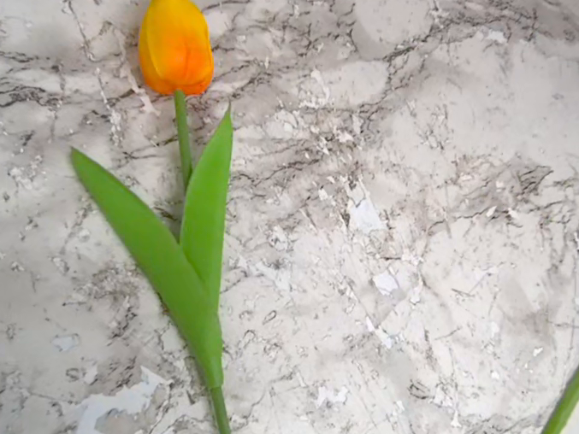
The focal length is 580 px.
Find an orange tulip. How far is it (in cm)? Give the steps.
Position in the image: (178, 61)
Edges: (138, 42), (209, 42)
Size in pixels = 209 - 138 = 71 px
True size ≈ 3.1 cm
Depth = focal length × true size / size in pixels = 580 × 3.1 / 71 = 25.3 cm
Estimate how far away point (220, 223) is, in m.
0.260
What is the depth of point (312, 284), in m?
0.293
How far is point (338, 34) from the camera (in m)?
0.356
